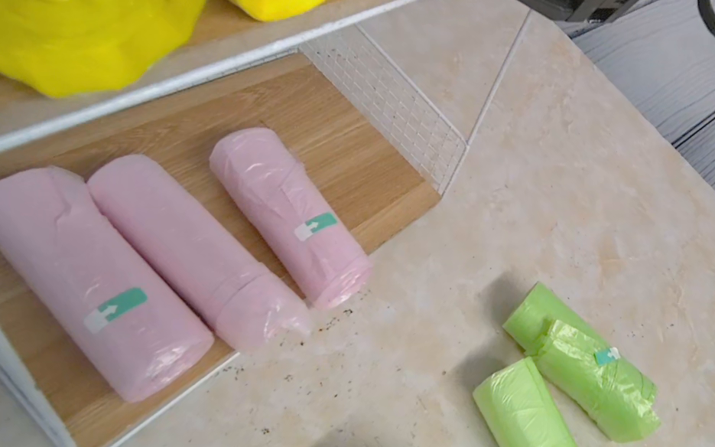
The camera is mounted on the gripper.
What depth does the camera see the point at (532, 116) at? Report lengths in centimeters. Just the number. 56.9
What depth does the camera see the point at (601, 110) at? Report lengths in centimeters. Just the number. 61.0
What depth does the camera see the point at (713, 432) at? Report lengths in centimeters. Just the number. 41.1
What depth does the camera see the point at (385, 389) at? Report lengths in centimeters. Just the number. 38.3
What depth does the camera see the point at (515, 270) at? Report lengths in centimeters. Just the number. 45.7
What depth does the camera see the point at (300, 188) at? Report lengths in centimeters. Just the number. 38.7
